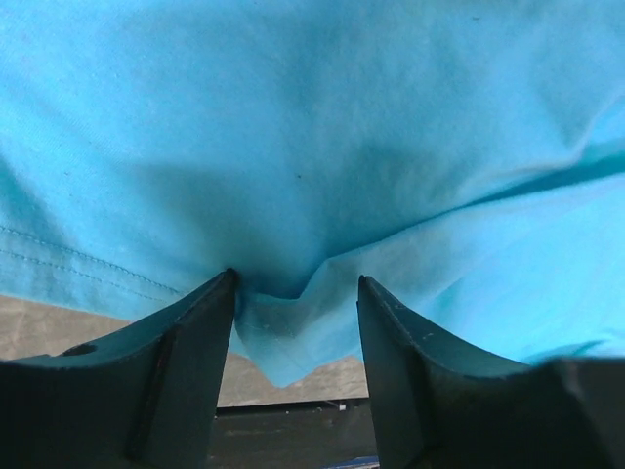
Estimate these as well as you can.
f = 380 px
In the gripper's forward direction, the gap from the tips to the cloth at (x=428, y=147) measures 3.3 cm.
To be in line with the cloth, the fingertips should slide 4.8 cm right.
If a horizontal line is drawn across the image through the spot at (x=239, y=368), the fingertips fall above it.
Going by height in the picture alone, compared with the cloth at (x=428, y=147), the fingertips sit lower.
